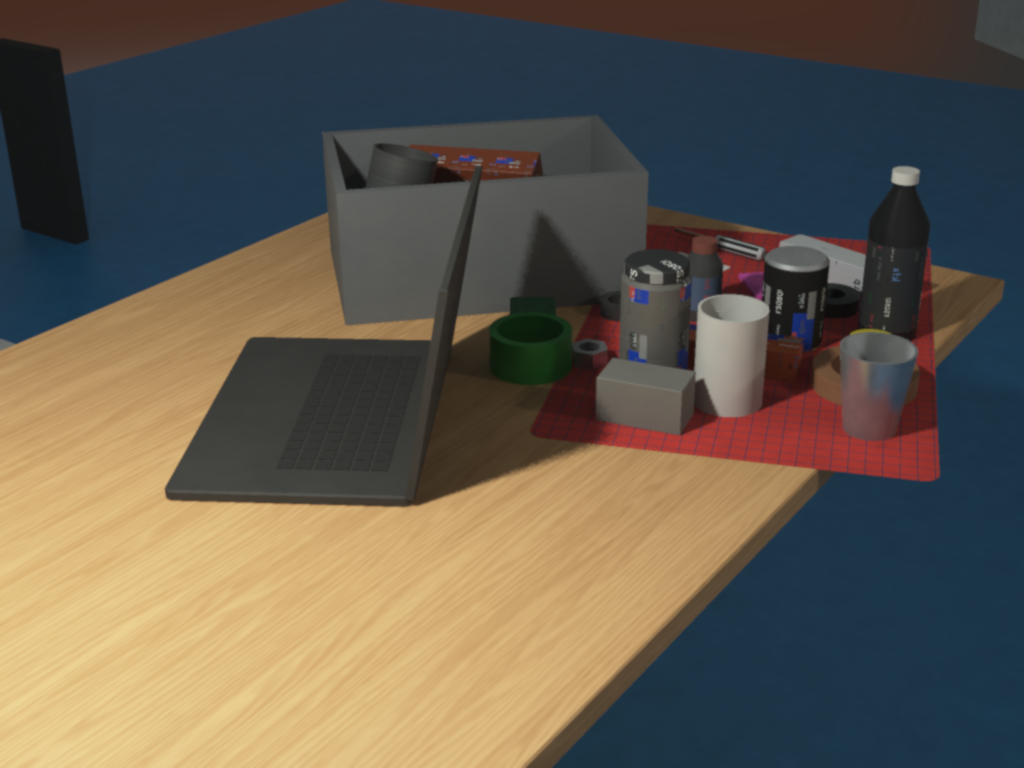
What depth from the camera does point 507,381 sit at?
5.182ft

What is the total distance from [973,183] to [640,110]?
141.4 cm

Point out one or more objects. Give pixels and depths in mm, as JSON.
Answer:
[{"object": "bottle", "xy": [895, 259], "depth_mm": 1612}]

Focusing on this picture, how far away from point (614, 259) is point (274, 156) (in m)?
3.552

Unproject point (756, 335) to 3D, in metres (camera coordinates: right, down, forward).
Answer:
(0.256, -0.051, 1.464)

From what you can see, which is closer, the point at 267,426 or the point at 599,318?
the point at 267,426

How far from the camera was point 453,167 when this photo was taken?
1817mm

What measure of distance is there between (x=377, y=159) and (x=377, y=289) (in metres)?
0.158

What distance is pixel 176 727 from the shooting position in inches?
41.80

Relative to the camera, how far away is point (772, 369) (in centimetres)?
157.4

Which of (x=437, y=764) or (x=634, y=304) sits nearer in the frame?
(x=437, y=764)

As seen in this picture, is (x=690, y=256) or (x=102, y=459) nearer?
(x=102, y=459)

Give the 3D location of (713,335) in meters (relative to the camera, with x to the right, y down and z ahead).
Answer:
(0.211, -0.051, 1.466)

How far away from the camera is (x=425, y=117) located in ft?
18.164

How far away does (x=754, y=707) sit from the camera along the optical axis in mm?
2334

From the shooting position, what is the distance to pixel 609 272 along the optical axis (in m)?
1.759

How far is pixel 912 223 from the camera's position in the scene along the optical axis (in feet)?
5.239

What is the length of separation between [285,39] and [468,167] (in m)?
5.264
